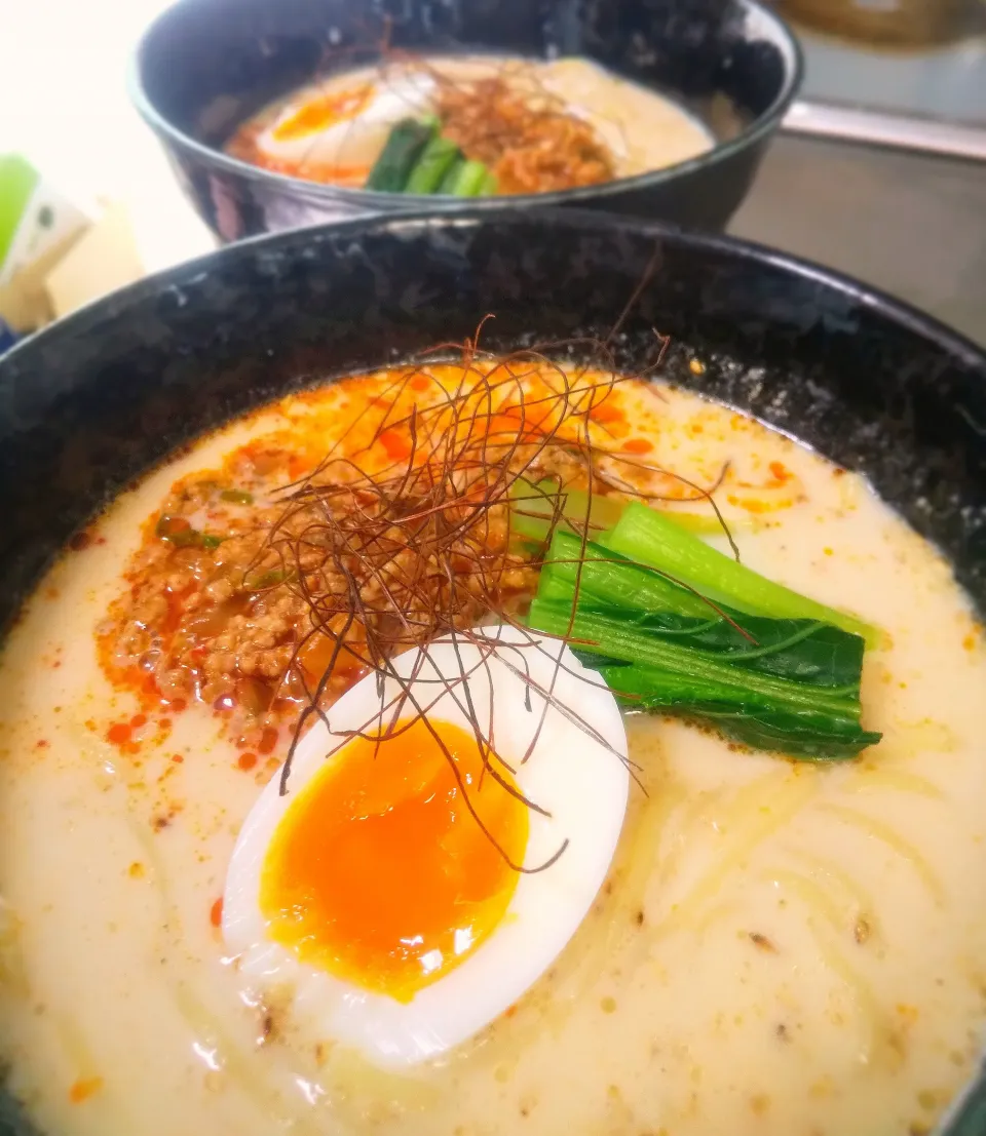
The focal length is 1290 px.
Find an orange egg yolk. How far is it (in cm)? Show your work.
Pixel: (394, 860)
Edges: (308, 963), (490, 755)
Span in the image = sqrt((490 - 308)^2 + (963 - 755)^2) = 276 px
True span: about 3.1 cm
Distance from the camera = focal length * true span / span in the image = 1290 * 3.1 / 276 = 14.5 cm
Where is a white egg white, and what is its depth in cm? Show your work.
Pixel: (540, 896)
Edges: (318, 1036), (581, 668)
Span in the image = sqrt((581 - 318)^2 + (1036 - 668)^2) = 452 px
True span: about 5.2 cm
Distance from the camera = focal length * true span / span in the image = 1290 * 5.2 / 452 = 14.8 cm
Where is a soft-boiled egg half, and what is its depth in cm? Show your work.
Pixel: (431, 846)
Edges: (295, 1022), (578, 661)
Span in the image = sqrt((578 - 295)^2 + (1022 - 661)^2) = 459 px
True span: about 5.2 cm
Distance from the camera = focal length * true span / span in the image = 1290 * 5.2 / 459 = 14.6 cm
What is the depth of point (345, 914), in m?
0.142
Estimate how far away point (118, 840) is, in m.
0.153
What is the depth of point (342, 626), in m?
0.165
